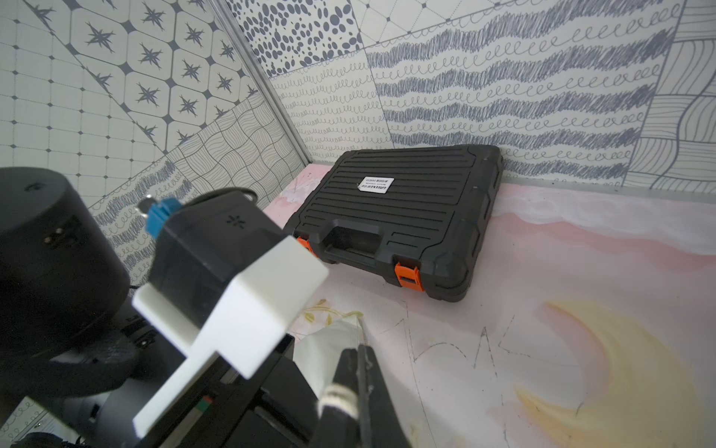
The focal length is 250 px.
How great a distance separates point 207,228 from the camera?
2.80 inches

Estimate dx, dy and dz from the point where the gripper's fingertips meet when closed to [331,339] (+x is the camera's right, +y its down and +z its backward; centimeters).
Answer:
(-3.7, 12.8, -30.4)

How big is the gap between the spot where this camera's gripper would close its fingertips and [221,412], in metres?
0.061

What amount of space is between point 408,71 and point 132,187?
665 millimetres

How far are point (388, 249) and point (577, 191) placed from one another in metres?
0.325

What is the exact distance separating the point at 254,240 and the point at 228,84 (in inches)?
31.03

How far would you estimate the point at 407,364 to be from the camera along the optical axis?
33.4cm

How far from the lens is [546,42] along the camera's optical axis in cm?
33.7

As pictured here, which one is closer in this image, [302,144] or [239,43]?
[239,43]

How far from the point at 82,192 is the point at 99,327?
0.626m

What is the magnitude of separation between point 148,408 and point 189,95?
73.9 cm

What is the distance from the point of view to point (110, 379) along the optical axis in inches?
4.36

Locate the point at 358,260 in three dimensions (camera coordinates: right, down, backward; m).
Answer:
(0.007, 0.065, -0.423)

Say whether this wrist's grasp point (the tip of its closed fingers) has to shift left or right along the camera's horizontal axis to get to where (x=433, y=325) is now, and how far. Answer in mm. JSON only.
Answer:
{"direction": "right", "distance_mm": 111}

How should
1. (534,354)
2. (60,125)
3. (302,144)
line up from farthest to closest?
(302,144) → (60,125) → (534,354)

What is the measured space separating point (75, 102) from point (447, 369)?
0.807 meters

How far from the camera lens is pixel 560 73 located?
0.350 m

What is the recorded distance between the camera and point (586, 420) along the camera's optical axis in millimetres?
241

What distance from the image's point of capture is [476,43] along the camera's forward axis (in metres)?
0.384

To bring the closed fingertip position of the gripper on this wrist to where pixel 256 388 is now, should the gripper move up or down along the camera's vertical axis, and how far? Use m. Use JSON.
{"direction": "down", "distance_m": 0.022}

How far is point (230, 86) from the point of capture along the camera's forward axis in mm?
707

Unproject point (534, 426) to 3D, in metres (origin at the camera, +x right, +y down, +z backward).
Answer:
(0.181, 0.195, -0.251)

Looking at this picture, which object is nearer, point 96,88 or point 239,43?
point 96,88

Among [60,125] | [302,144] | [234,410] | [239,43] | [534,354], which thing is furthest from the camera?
[302,144]

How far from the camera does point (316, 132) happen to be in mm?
793

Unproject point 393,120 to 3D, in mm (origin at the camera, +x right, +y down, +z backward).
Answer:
(89, -210, -578)
